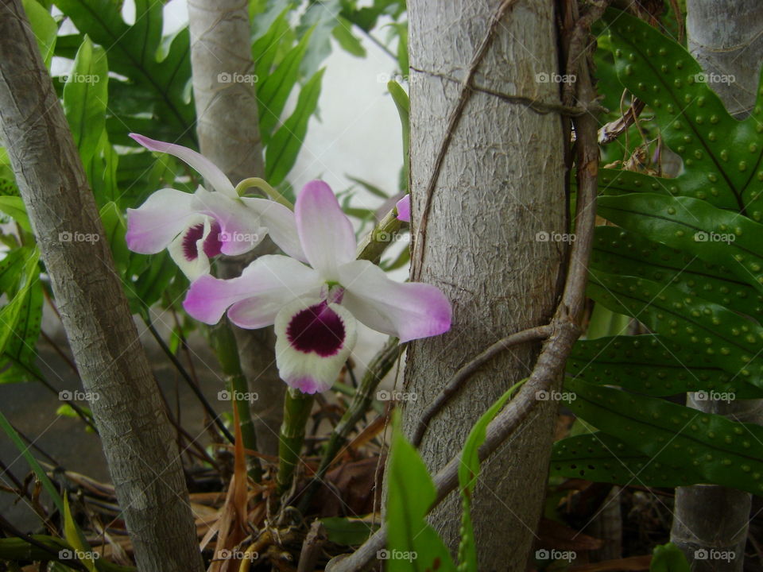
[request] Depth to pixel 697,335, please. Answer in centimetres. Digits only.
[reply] 23.5
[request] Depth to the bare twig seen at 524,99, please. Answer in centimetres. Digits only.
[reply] 20.8
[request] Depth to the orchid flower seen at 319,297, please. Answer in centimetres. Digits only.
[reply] 21.0
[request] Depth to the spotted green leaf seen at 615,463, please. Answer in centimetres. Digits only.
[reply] 25.5
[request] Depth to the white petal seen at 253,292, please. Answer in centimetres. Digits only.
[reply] 20.7
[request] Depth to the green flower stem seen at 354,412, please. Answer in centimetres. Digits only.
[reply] 28.1
